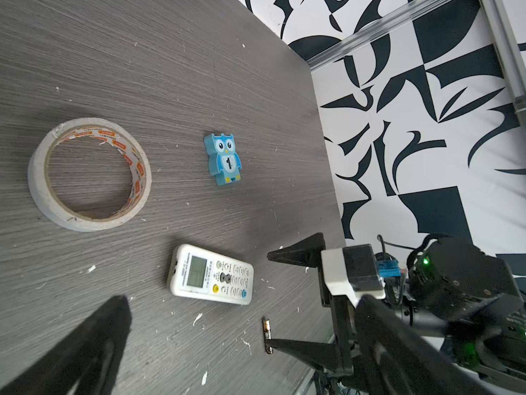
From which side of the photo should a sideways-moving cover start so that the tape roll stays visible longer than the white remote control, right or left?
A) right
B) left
A
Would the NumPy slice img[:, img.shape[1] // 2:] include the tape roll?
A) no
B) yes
A
